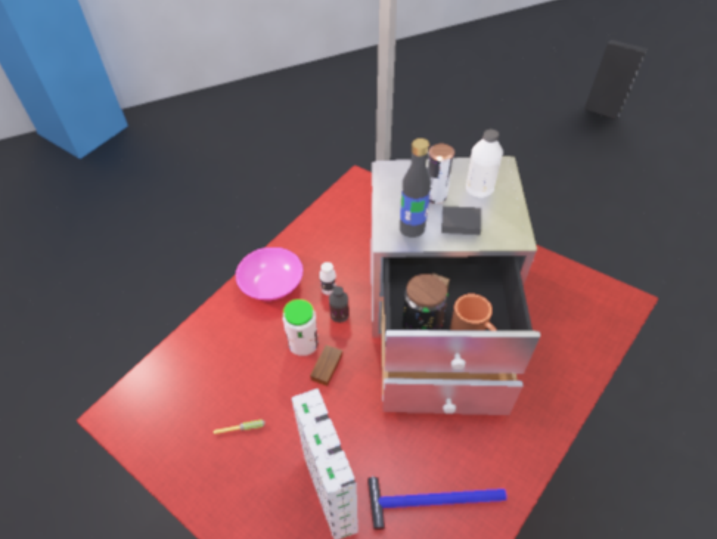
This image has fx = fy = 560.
What's the distance to the box seen at (461,220) from the camera position (feet)? -> 4.2 feet.
Find the depth of the bottle seen at (338,304). Use feet. -> 4.9 feet.
Between the spot at (540,226) and the mug seen at (471,312), how far is it (feet)? -> 5.3 feet.
